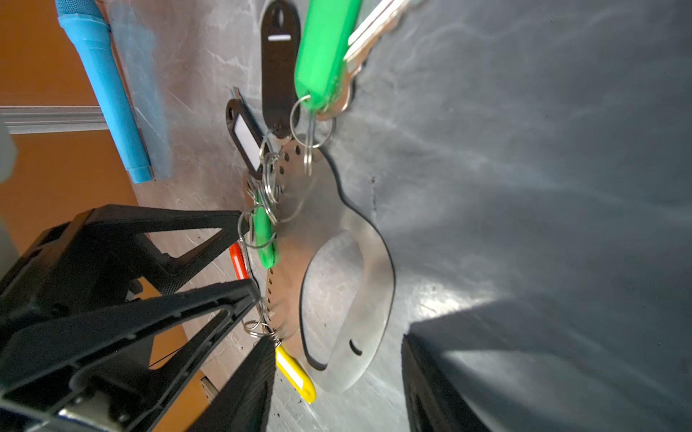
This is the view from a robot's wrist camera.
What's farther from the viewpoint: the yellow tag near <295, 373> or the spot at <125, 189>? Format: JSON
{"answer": "spot at <125, 189>"}
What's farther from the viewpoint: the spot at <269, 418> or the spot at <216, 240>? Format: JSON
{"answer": "spot at <269, 418>"}
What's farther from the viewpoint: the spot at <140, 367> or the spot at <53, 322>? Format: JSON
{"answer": "spot at <140, 367>"}
